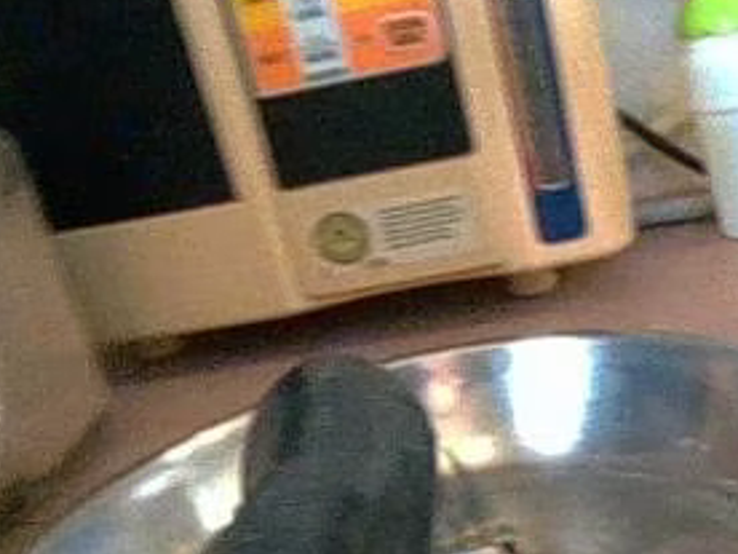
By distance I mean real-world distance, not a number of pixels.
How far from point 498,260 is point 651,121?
17.0 centimetres

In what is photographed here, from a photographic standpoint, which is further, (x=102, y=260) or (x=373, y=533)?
(x=102, y=260)

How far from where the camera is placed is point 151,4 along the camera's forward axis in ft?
1.25

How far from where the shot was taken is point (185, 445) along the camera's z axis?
0.27 metres

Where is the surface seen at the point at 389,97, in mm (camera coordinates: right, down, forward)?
(8, -59, 372)

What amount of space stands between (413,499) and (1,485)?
9.85 inches

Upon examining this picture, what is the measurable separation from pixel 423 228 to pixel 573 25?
85 mm

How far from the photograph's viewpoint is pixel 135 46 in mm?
386

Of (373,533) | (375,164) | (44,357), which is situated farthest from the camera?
(375,164)

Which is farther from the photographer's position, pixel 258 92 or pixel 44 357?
pixel 258 92

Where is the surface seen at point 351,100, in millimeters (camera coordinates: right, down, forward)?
(-4, -58, 375)

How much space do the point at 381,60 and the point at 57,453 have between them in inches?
6.33

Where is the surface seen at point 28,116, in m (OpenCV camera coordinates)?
(-0.114, -0.054, 0.403)

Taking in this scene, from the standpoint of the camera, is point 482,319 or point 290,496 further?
point 482,319

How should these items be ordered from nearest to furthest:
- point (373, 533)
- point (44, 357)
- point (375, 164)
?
1. point (373, 533)
2. point (44, 357)
3. point (375, 164)

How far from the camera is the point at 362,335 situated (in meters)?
0.41

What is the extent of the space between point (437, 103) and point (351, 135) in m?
0.03

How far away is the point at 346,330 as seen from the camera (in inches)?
16.43

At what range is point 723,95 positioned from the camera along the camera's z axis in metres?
0.40

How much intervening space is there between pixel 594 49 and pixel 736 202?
0.320 feet

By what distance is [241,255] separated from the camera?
1.307ft

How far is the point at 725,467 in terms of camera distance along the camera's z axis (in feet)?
0.78

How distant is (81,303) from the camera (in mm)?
420
